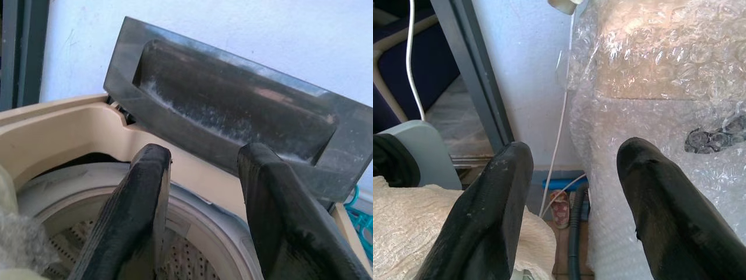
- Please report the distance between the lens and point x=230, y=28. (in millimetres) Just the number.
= 536
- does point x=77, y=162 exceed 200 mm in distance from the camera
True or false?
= true
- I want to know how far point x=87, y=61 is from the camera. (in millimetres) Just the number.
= 674
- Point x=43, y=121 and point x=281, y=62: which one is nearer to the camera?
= point x=43, y=121
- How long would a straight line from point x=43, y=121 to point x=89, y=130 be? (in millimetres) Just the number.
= 92
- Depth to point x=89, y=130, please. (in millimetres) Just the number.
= 408
